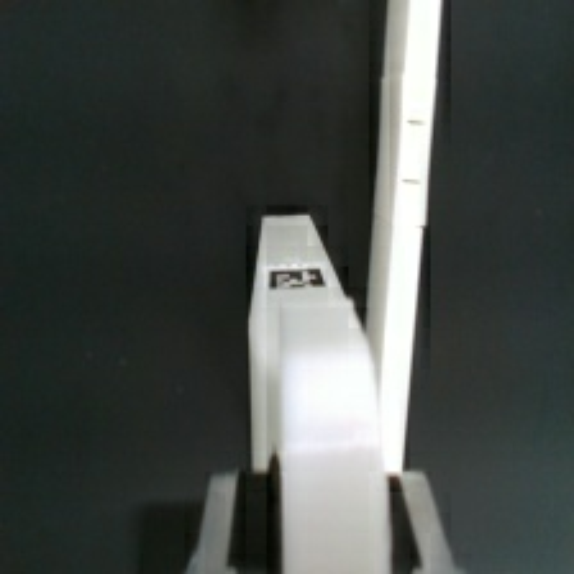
(1) distance from camera to the surface at <421, 339> in millimetres?
Solution: 298 mm
(2) So how far away from us is the surface at <57, 483> in this picture in millimetres?
Solution: 259 mm
(3) If you measured from the camera, would the surface at <372, 242> or the surface at <42, 70> be closer?
Solution: The surface at <42, 70>
(4) Tell me the distance between the camera and the surface at <167, 32>. Measure in millimetres.
Solution: 240 mm
(5) Report the point-to-point distance between the surface at <372, 242> and the surface at <339, 244>. Measure in millimetres.
Solution: 23 mm
(6) Guess how far the surface at <339, 244> is from the lens. Measure in millimetres.
Solution: 275 mm
(7) Tell me the distance between the camera and the surface at <365, 213>. Measure in millimetres.
Solution: 275 mm
